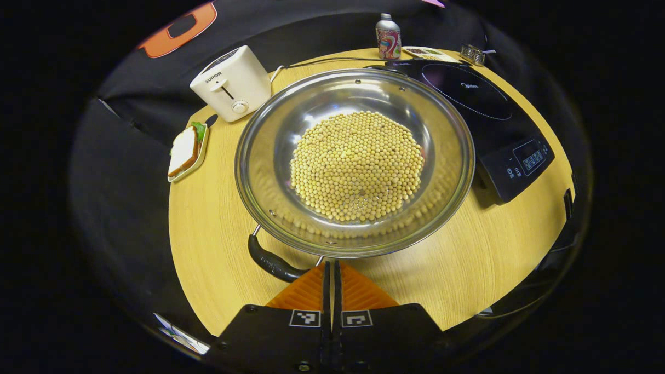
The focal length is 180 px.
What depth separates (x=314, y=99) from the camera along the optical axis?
0.23 m

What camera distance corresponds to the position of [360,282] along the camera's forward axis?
10.7 cm

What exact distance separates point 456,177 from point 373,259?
5.39 inches

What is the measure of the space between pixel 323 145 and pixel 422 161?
136 millimetres

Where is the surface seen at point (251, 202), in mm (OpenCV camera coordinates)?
(-86, 19, 171)

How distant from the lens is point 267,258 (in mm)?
149

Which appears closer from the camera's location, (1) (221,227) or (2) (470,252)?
(2) (470,252)

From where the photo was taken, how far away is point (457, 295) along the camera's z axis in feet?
0.45

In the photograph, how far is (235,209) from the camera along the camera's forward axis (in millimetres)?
250

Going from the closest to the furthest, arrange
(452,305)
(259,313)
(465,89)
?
(259,313), (452,305), (465,89)

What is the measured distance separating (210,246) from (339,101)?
342 millimetres

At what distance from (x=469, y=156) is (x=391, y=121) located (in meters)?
0.13

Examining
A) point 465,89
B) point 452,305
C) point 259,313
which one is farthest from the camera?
point 465,89

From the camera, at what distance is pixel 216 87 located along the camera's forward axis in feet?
0.72

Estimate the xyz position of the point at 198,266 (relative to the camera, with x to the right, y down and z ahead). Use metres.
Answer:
(-0.252, 0.164, 0.222)

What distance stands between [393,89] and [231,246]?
0.35 meters

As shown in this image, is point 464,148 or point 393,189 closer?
point 464,148

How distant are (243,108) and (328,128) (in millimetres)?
207

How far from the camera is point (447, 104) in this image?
0.499ft

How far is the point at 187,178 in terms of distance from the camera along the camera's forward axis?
0.31 meters

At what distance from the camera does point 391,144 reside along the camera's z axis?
0.22 meters

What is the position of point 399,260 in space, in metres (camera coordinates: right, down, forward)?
(0.077, 0.096, 0.174)
